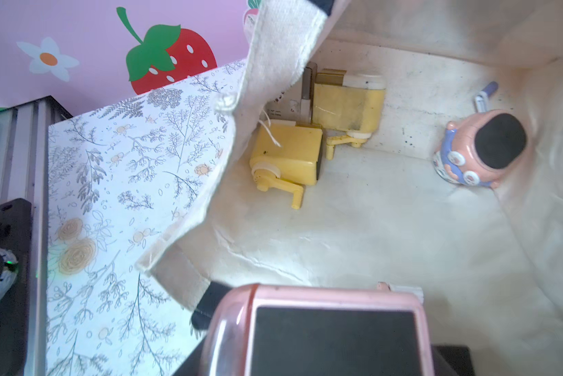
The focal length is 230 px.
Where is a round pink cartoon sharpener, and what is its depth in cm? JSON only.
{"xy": [483, 145], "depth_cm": 23.6}
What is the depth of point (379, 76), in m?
0.273
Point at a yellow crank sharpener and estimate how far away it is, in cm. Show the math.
Position in the image: (349, 95)
Opposite edges: (312, 112), (379, 120)
Size in pixels = sqrt((379 - 312)^2 + (120 - 112)^2) = 67 px
True size ≈ 8.3 cm
Distance from the camera = focal length * true size / size in pixels = 230 * 8.3 / 67 = 28.5 cm
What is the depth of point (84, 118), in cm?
37.7
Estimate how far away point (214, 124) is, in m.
0.365
